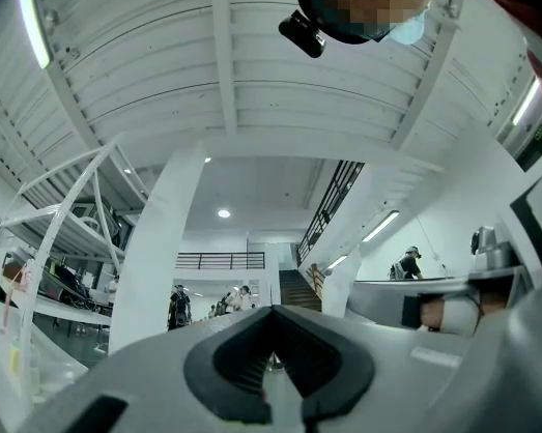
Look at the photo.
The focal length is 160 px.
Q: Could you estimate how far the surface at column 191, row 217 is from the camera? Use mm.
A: Approximately 6939 mm
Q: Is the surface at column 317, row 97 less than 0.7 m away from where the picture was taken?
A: No
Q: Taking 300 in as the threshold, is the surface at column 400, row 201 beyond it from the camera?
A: No
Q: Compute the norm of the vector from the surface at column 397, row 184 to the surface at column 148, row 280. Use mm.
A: Approximately 3646 mm
